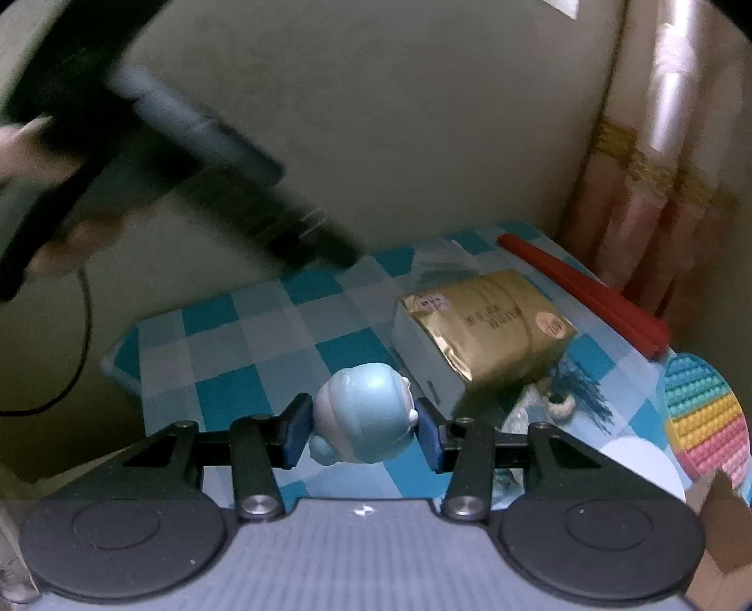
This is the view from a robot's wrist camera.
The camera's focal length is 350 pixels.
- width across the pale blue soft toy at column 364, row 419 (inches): 1.6
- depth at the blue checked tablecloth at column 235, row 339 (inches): 12.0
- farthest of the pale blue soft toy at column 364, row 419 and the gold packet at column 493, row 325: gold packet
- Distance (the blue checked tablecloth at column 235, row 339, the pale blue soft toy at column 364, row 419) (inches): 8.6
